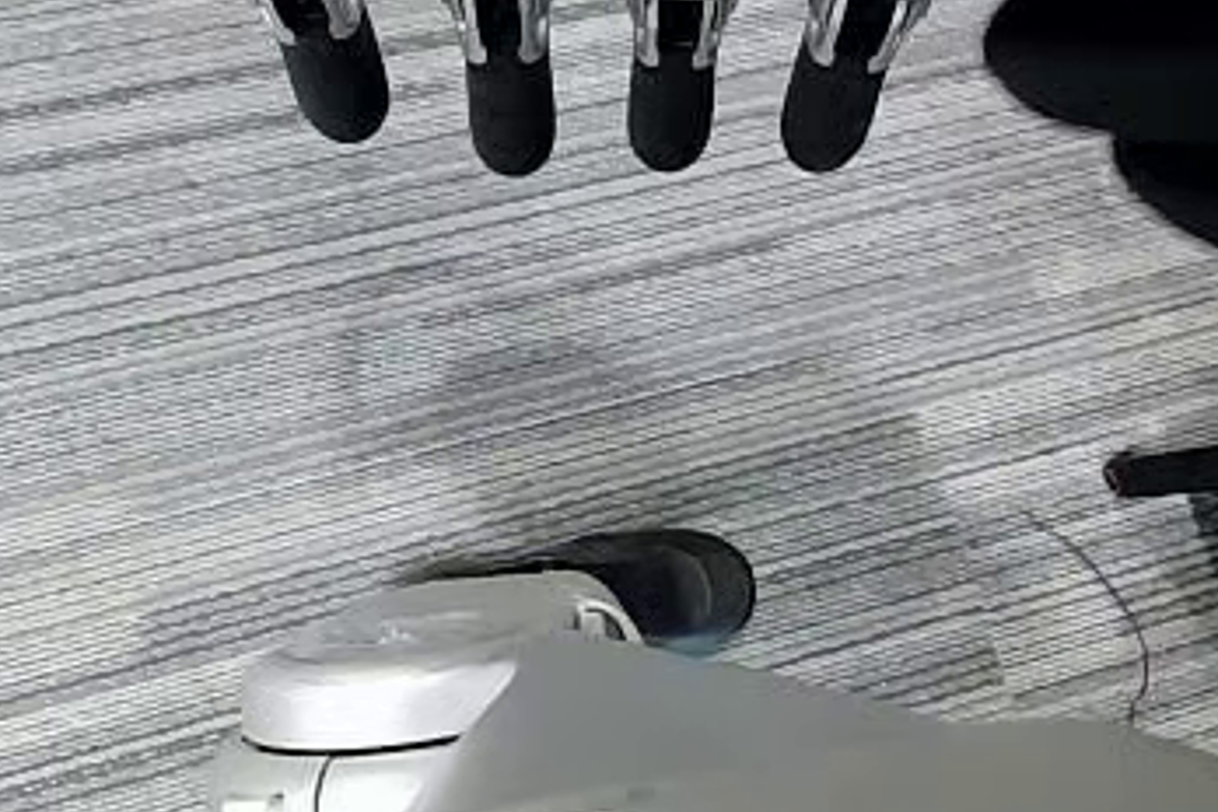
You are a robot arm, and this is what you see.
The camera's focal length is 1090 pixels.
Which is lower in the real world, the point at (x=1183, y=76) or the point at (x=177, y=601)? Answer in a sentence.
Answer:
Of the point at (x=1183, y=76) and the point at (x=177, y=601), the point at (x=177, y=601) is lower.
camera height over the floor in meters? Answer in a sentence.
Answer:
The lens's height over the floor is 0.58 meters.
